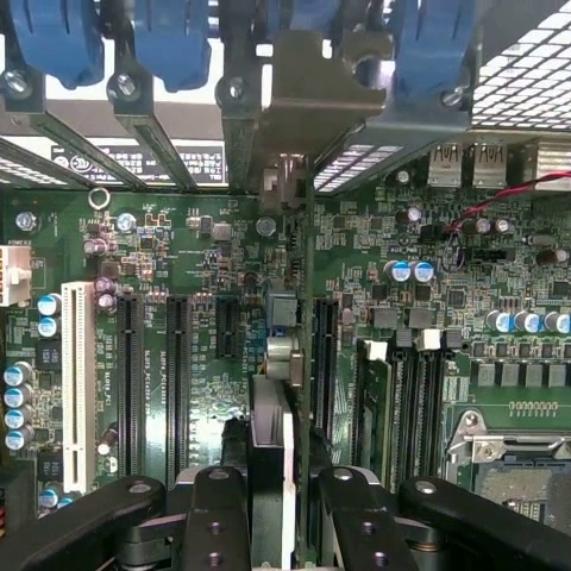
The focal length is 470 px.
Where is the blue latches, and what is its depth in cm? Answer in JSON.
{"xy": [169, 41], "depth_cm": 7.5}
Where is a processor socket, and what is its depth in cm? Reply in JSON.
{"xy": [521, 457], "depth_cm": 20.6}
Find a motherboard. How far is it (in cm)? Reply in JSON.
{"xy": [177, 238], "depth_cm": 19.8}
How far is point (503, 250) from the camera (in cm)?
19.2
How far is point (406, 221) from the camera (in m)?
0.20
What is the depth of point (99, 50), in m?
0.08
